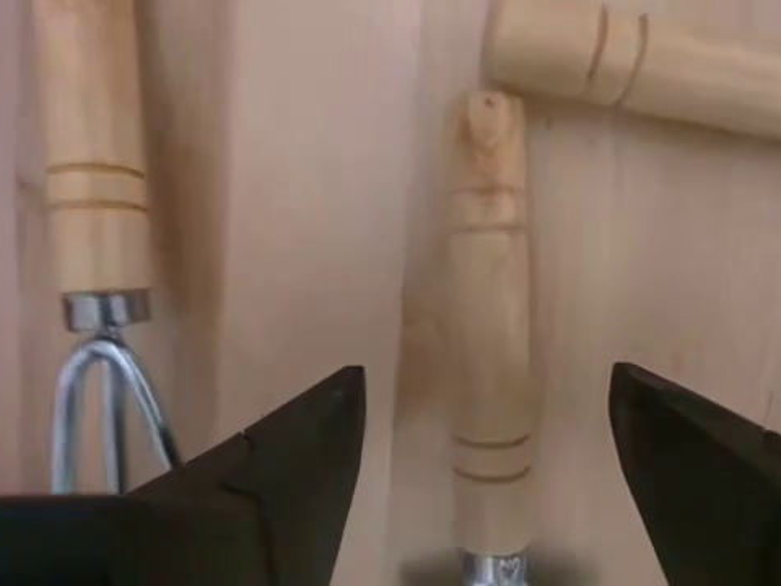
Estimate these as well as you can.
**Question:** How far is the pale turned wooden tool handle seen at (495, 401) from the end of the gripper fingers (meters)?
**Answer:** 0.003 m.

